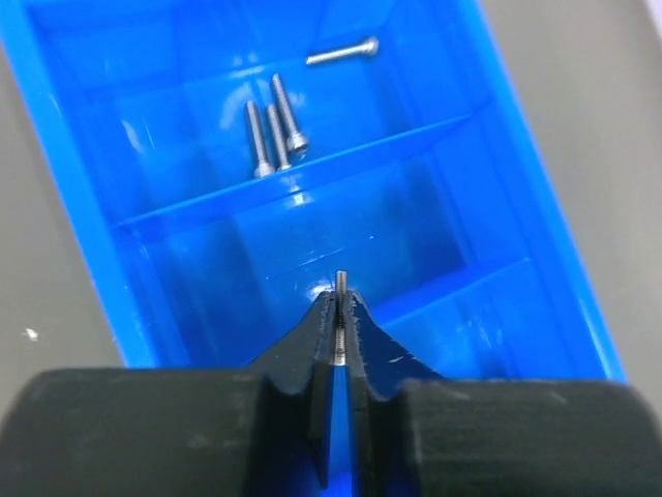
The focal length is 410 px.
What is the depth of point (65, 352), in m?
0.20
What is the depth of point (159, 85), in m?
0.22
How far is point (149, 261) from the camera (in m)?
0.21
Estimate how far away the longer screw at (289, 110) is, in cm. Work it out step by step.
Actual size ≈ 4.9 cm
Edges: (281, 78), (300, 154)
Size in the image = sqrt((300 - 281)^2 + (154 - 78)^2) = 78 px
Depth = focal length * actual size / size in the image = 410 * 4.9 / 78 = 25.8 cm
